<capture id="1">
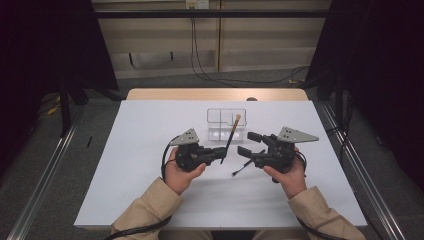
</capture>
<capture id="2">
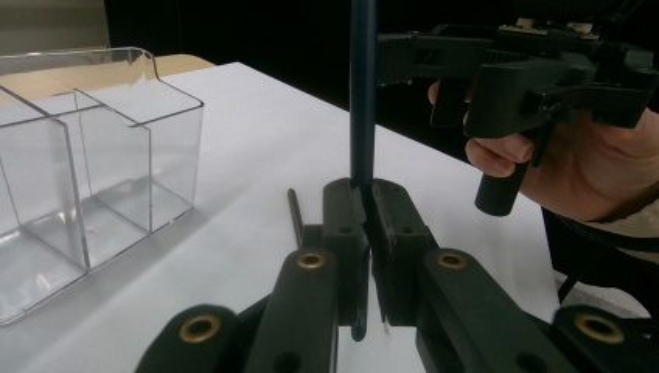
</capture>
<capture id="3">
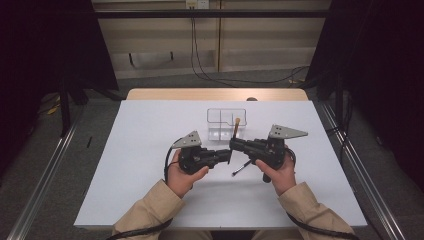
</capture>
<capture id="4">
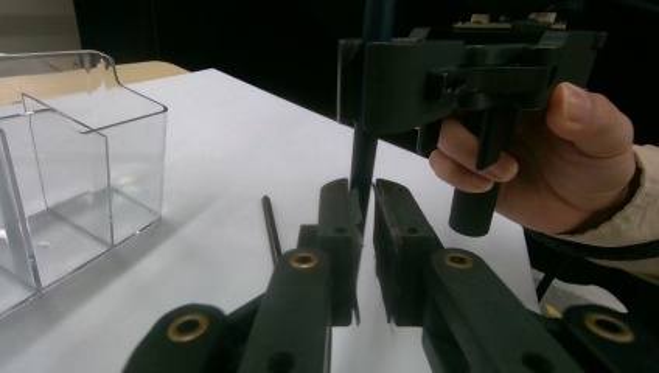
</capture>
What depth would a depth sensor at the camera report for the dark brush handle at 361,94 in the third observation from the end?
around 8.8 centimetres
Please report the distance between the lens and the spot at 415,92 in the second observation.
around 70.9 centimetres
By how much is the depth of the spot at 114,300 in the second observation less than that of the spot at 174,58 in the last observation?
93.2 centimetres
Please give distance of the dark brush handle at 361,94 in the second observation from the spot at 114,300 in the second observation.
around 17.7 centimetres
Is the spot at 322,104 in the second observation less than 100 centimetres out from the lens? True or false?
true
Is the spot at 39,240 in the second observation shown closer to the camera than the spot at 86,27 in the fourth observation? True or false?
true
